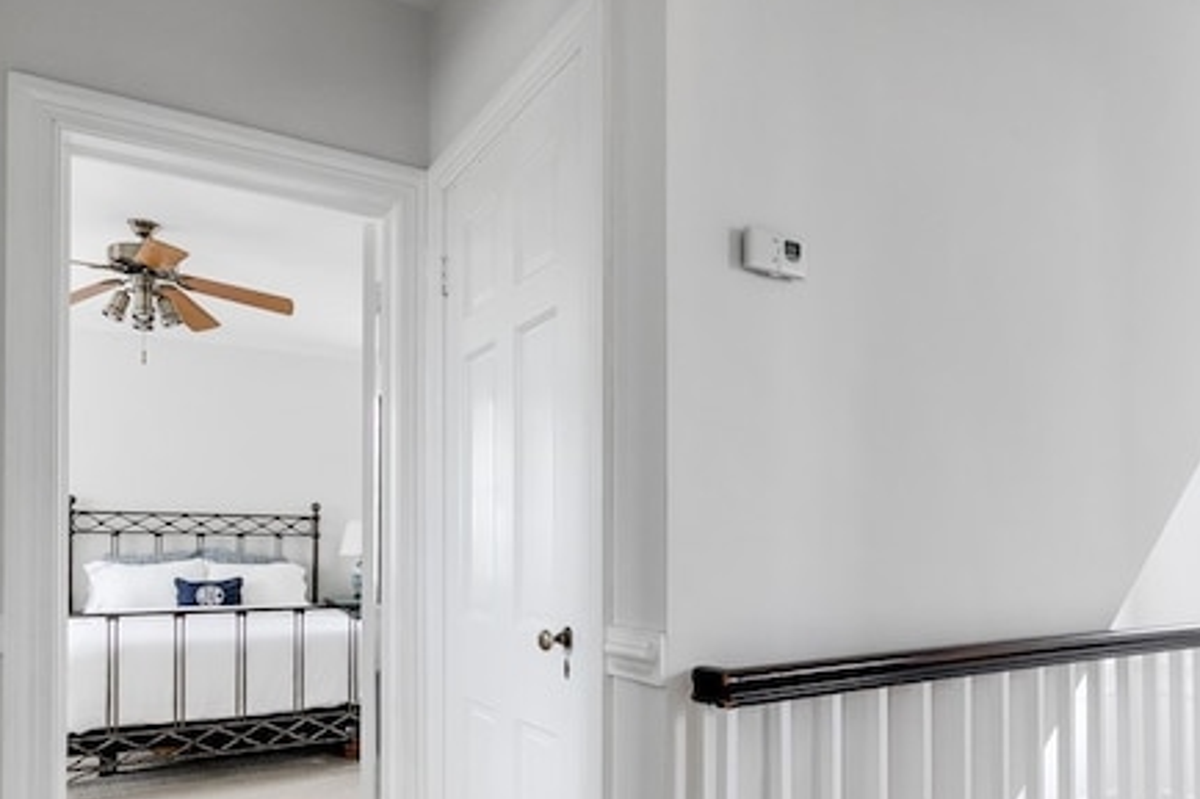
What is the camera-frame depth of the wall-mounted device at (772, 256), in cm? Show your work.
Edge pixels: (740, 253), (804, 253)
Physical span across the line of sight: about 11.9 cm
Span in pixels = 804 - 740 = 64 px
Focal length: about 860 px
Depth = focal length * physical span / span in pixels = 860 * 11.9 / 64 = 159.9 cm
